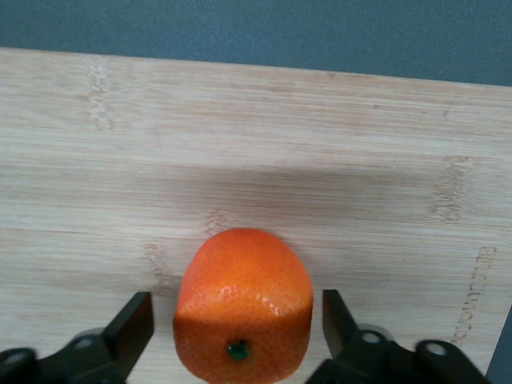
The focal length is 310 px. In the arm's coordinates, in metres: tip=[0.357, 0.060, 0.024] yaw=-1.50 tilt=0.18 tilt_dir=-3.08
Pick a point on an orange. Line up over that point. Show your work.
Orange: at (242, 320)
Going straight down, the gripper lands at: (238, 312)
Error right in the image ≈ 0.005 m
Error up in the image ≈ 0.024 m, ignoring height (the point only appears below the landing spot because of the viewpoint)
Image right, in the arm's axes = (cos(yaw), sin(yaw)) = (cos(-1.50), sin(-1.50)) = (0.071, -0.997)
Image up, in the arm's axes = (-sin(yaw), cos(yaw)) = (0.997, 0.071)
Move = error right * image right + error up * image up = 0.005 * (0.071, -0.997) + 0.024 * (0.997, 0.071) = (0.024, -0.003) m
Target = tip + move = (0.357, 0.060) + (0.024, -0.003) = (0.381, 0.057) m
Distance to move = sqrt(0.024^2 + (-0.003)^2) = 0.024 m
Lined up before moving (within 0.02 m)? 0.024 >= 0.02, so no
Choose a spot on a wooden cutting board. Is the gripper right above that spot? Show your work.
Wooden cutting board: at (134, 158)
Going straight down, the gripper lands at: (238, 312)
Error right in the image ≈ -0.051 m
Error up in the image ≈ 0.082 m
Image right, in the arm's axes = (cos(yaw), sin(yaw)) = (cos(-1.50), sin(-1.50)) = (0.071, -0.997)
Image up, in the arm's axes = (-sin(yaw), cos(yaw)) = (0.997, 0.071)
Move = error right * image right + error up * image up = -0.051 * (0.071, -0.997) + 0.082 * (0.997, 0.071) = (0.078, 0.057) m
Target = tip + move = (0.357, 0.060) + (0.078, 0.057) = (0.435, 0.117) m
Distance to move = sqrt(0.078^2 + 0.057^2) = 0.097 m
Lined up (within 0.02 m)? 0.097 >= 0.02, so no
